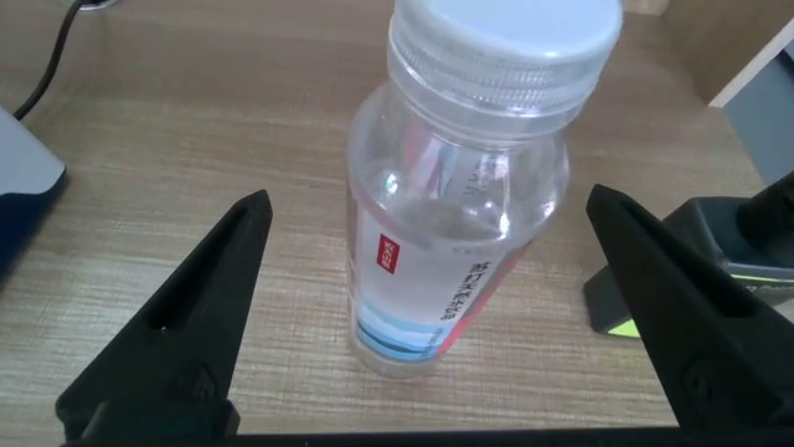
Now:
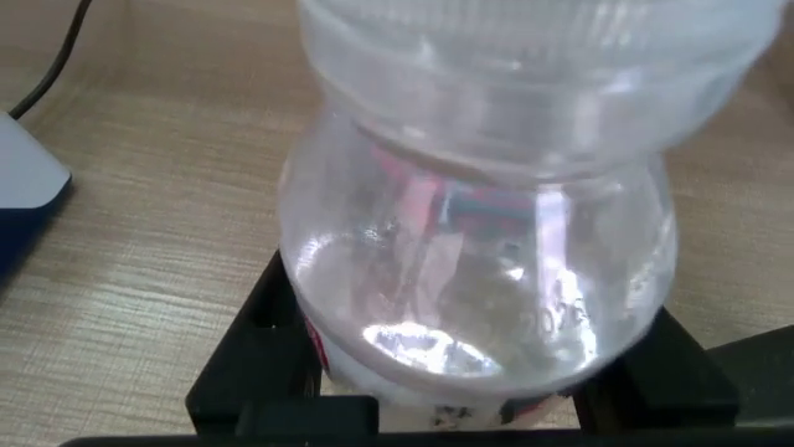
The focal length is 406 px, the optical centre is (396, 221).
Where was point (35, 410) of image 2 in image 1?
[50, 351]
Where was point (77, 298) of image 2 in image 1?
[78, 266]
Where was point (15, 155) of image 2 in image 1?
[19, 149]
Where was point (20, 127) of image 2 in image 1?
[22, 127]
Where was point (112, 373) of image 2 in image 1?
[112, 321]
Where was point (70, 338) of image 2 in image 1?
[74, 296]
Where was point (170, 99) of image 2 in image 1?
[148, 102]
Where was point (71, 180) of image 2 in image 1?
[66, 172]
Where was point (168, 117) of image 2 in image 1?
[146, 116]
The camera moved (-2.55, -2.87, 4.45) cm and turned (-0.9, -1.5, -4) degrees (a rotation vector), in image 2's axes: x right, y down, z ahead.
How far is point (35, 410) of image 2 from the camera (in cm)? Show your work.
Match in image 1: (50, 351)
Lens distortion: small
With the camera's turn undone = (50, 351) rotated by (0.9, 1.5, 4) degrees = (62, 318)
Parallax in y = 318 - 410 = -92 px
Pixels from centre = 318 - 221 = 97 px
Depth = (focal length * move down - pixels from centre * move ahead) / parallax = (406 * (-2.87) - 97 * 4.45) / (-92) = (-1165.22 - 431.65) / (-92) = -1596.87 / (-92) = 17.4 cm
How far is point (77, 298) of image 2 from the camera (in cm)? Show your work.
Match in image 1: (78, 266)
Lens distortion: small
With the camera's turn undone = (78, 266) rotated by (0.9, 1.5, 4) degrees = (93, 237)
Parallax in y = 237 - 298 = -61 px
Pixels from centre = 237 - 221 = 16 px
Depth = (focal length * move down - pixels from centre * move ahead) / parallax = (406 * (-2.87) - 16 * 4.45) / (-61) = (-1165.22 - 71.2) / (-61) = -1236.42 / (-61) = 20.3 cm
